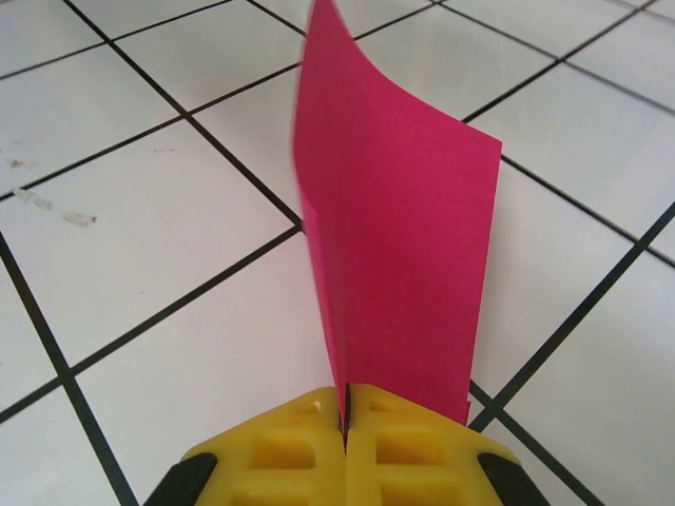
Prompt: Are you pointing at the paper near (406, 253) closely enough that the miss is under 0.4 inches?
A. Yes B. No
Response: B. No

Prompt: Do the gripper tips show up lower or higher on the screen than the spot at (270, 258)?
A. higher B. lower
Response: B. lower

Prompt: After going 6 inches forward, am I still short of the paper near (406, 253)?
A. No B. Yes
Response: A. No

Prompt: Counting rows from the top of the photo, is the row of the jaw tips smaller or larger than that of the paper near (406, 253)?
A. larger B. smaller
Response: A. larger

